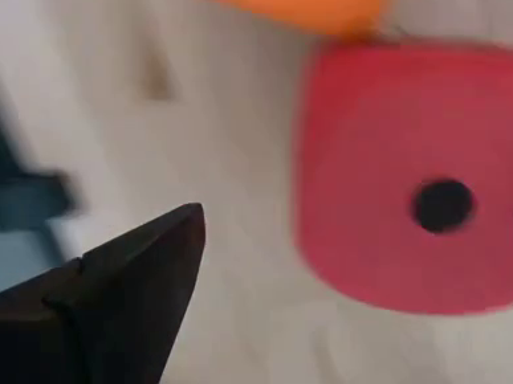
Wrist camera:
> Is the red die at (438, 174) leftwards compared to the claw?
No
